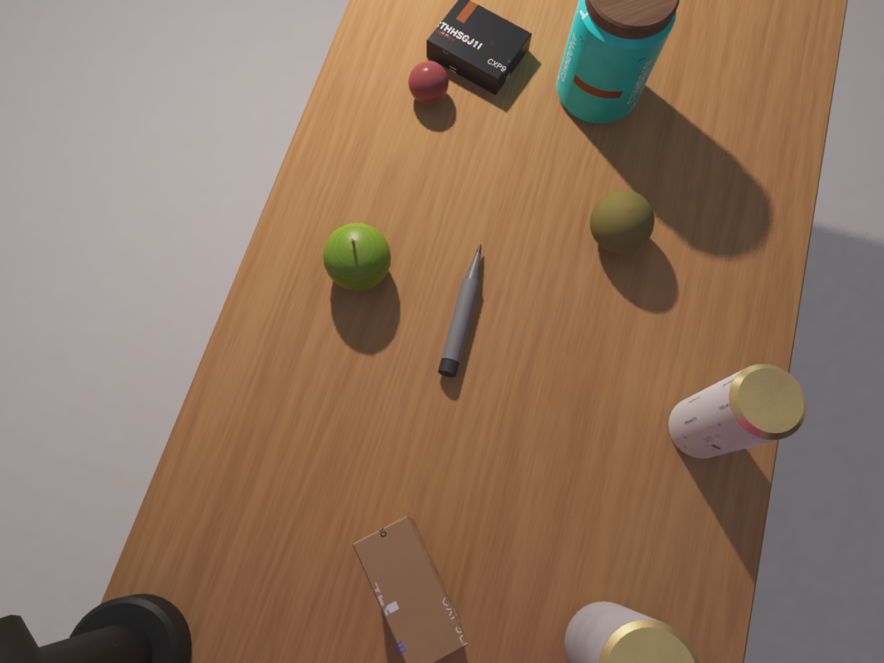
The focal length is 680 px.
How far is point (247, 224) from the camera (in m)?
1.401
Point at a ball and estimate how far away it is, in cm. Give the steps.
Location: (428, 82)
Edge pixels: (408, 82), (448, 82)
Size in pixels = 448 - 408 = 40 px
True size ≈ 3.8 cm
Distance = focal length * true size / size in pixels = 680 * 3.8 / 40 = 64.6 cm
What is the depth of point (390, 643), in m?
0.539
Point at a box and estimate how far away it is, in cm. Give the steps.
Location: (411, 592)
Edge pixels: (380, 607), (442, 580)
Size in pixels = sqrt((442 - 380)^2 + (607 - 580)^2) = 68 px
True size ≈ 4.0 cm
Distance = focal length * true size / size in pixels = 680 * 4.0 / 68 = 40.0 cm
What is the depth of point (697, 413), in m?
0.521
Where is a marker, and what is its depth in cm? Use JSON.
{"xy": [460, 319], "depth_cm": 59.8}
